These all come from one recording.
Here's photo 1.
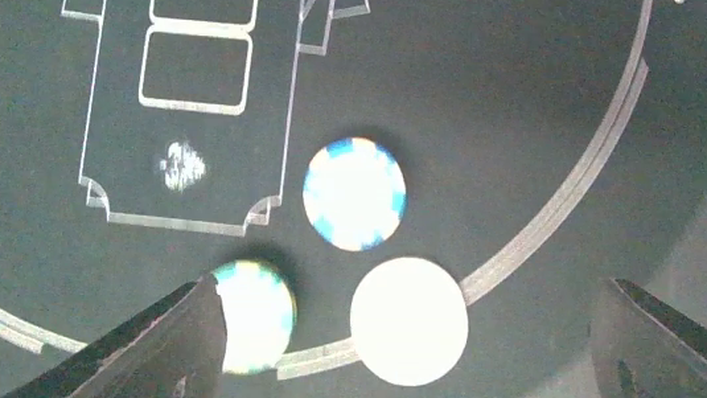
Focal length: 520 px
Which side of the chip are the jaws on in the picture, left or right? right
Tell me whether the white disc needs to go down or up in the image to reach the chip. up
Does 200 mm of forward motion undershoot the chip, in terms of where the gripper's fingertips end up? No.
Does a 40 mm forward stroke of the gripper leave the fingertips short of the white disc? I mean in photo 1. Yes.
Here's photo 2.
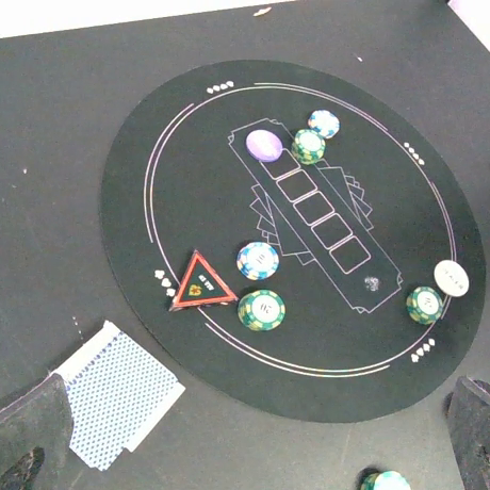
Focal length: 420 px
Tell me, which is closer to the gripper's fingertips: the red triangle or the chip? red triangle
